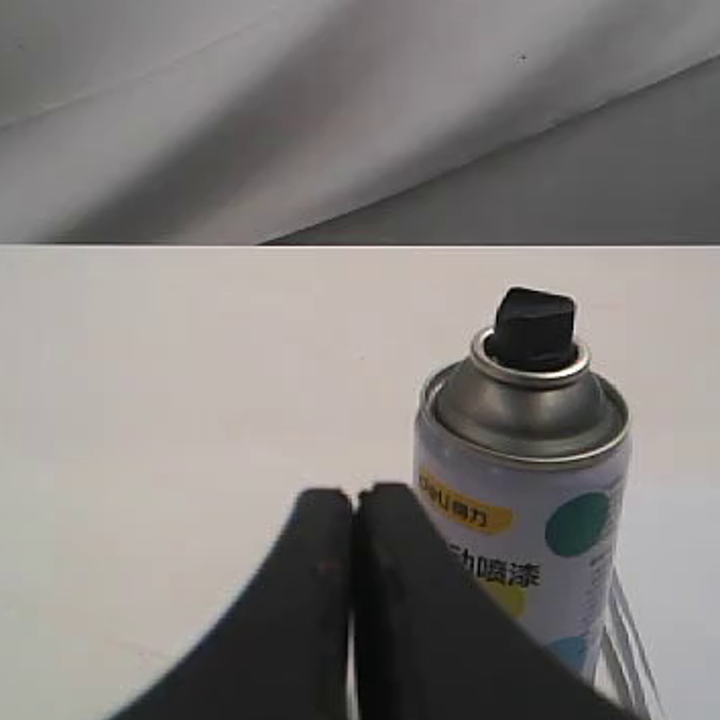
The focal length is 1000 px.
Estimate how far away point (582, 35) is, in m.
0.885
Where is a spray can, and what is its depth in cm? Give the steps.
Location: (521, 432)
Edges: (416, 464), (621, 493)
Size in the image = √((621 − 416)² + (493 − 464)²) = 207 px
Real size ≈ 5.5 cm
Distance from the camera = focal length × real size / size in the image = 1000 × 5.5 / 207 = 26.6 cm
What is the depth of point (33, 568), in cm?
40.8
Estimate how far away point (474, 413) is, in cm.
26.6
